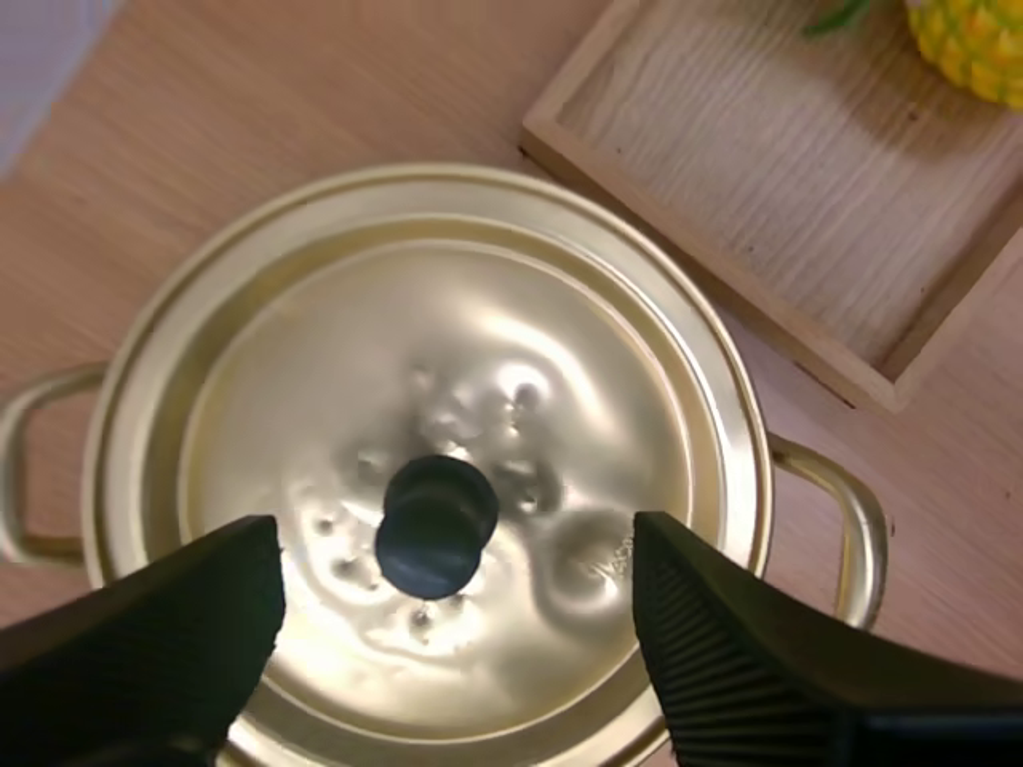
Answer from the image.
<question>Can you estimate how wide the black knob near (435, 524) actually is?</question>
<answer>about 2.4 centimeters</answer>
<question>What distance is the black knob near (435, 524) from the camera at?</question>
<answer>about 13.0 centimeters</answer>
